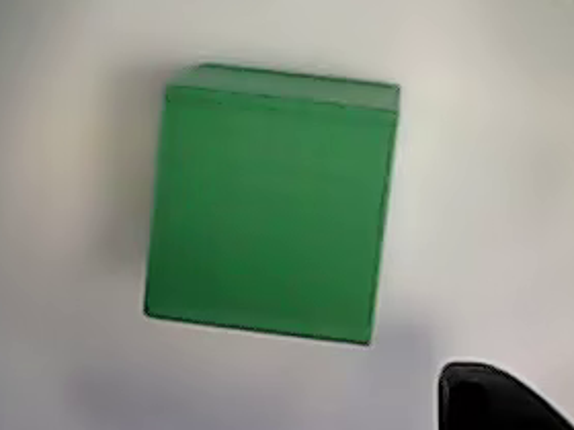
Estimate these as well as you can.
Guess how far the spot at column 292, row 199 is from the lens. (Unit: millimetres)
99
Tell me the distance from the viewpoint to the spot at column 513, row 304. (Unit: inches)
4.6
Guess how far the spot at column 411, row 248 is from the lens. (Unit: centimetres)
11.6
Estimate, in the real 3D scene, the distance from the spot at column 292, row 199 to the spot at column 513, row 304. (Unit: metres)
0.031
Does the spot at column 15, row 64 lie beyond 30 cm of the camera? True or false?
False.
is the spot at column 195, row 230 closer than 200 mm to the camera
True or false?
True.
